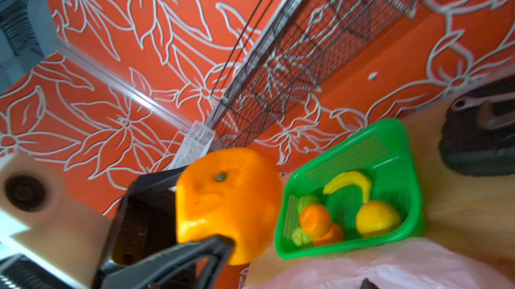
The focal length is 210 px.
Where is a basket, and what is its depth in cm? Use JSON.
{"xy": [414, 184], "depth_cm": 34.6}
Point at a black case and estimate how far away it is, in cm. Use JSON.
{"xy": [508, 135], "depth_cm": 29.7}
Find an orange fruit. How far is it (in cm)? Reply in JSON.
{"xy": [228, 202], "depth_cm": 11.7}
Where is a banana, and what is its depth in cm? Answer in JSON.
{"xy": [347, 181], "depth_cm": 57.2}
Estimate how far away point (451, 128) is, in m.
0.368
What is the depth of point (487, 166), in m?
0.322
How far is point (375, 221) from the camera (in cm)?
39.9
